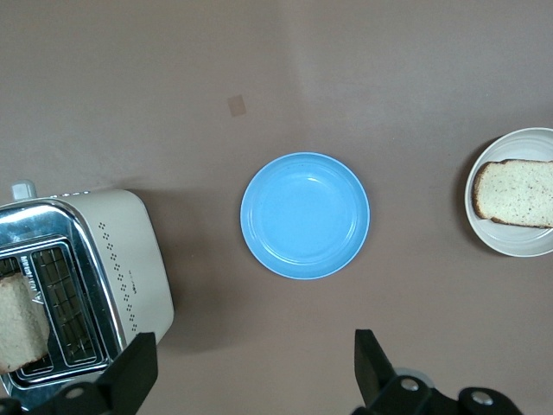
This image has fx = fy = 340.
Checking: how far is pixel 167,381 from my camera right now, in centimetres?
58.3
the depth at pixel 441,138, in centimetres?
52.1
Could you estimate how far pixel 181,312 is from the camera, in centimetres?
56.6
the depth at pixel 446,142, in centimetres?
52.1
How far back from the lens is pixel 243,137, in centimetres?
52.6
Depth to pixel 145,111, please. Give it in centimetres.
52.3
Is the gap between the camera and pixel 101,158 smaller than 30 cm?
no
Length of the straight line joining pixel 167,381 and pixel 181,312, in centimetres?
13.2
